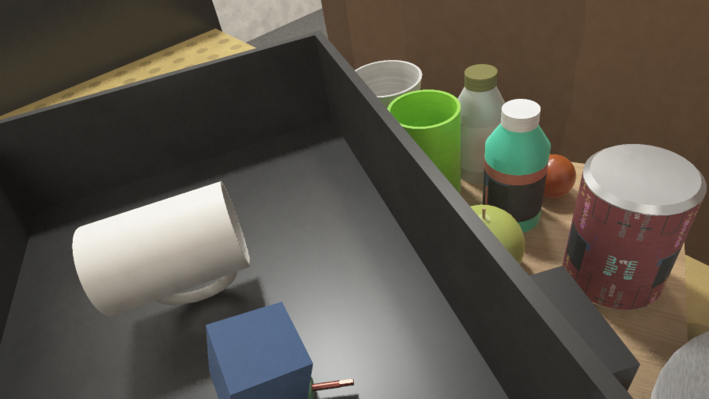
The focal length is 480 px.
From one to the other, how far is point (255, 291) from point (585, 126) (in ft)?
1.884

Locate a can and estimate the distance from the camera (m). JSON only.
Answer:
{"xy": [631, 223], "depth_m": 0.311}

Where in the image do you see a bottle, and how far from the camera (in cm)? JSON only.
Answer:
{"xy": [517, 163], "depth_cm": 39.2}

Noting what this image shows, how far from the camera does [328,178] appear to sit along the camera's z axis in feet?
1.785

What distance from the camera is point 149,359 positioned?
0.397m

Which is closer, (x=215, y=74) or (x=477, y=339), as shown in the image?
(x=477, y=339)

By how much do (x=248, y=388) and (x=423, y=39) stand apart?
79.0 cm

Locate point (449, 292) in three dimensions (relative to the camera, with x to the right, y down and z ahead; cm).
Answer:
(7.6, 7.5, 38.4)

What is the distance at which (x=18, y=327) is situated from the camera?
0.444 m

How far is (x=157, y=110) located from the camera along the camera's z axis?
552 millimetres

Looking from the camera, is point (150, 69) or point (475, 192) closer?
point (475, 192)

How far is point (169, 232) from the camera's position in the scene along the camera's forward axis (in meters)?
0.353

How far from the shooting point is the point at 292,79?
0.585 meters

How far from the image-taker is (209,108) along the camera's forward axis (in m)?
0.572

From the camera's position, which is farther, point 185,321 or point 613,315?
point 185,321

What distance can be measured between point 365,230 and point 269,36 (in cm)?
251.8

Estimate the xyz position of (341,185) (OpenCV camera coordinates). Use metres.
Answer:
(-0.015, -0.015, 0.531)

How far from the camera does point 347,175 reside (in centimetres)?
54.3

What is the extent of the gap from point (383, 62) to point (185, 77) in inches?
9.07

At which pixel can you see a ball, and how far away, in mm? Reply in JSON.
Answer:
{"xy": [559, 176], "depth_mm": 444}
